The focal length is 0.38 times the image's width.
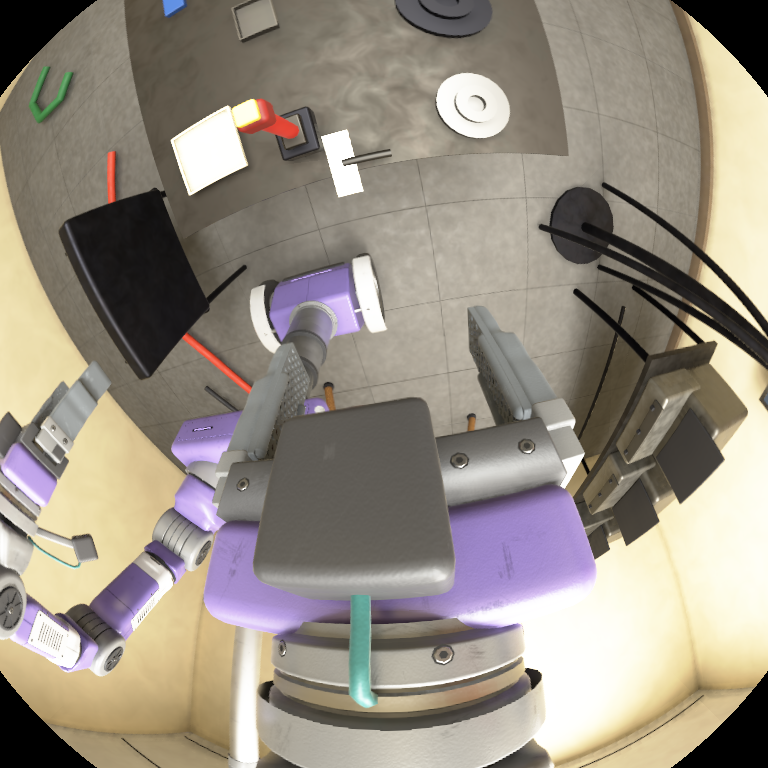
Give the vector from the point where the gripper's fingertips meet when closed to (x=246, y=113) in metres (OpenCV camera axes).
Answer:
(-0.142, -0.259, 0.024)

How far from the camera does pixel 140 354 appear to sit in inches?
22.49

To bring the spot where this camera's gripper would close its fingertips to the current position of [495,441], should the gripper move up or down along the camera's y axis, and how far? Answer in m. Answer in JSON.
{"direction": "down", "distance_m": 0.036}

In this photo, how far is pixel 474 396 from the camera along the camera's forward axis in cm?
190.8

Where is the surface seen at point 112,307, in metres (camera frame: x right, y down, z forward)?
(-0.676, -0.190, 0.475)

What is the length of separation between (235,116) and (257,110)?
25mm

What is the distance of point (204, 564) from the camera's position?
2457 millimetres

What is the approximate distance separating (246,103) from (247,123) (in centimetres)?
2.5

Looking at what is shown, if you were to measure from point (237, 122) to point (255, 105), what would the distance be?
26 millimetres

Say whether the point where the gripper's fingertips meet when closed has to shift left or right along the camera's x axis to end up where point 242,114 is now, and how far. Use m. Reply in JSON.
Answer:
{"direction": "left", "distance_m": 0.146}

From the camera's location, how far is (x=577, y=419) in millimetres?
2141

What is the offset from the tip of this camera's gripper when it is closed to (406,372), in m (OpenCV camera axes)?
(0.138, -0.049, 1.601)

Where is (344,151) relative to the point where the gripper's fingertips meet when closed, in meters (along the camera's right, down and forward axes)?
(-0.070, -0.395, 0.241)

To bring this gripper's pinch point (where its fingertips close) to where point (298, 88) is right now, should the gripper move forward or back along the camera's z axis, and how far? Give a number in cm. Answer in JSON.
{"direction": "forward", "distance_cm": 15.1}

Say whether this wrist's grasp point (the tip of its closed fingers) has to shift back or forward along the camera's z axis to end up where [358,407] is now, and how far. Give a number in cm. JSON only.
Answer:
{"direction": "back", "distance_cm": 9.9}

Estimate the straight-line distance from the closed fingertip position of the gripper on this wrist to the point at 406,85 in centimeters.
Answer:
53.4

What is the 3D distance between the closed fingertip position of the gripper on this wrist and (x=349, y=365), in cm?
157.1

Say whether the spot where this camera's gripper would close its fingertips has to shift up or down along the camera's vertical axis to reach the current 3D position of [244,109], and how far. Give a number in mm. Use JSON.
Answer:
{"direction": "up", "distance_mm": 263}

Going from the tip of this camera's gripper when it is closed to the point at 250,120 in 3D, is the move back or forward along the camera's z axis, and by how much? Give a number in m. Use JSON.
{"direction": "forward", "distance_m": 0.031}

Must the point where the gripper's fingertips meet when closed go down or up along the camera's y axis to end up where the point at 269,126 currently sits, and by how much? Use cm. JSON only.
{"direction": "up", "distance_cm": 27.7}
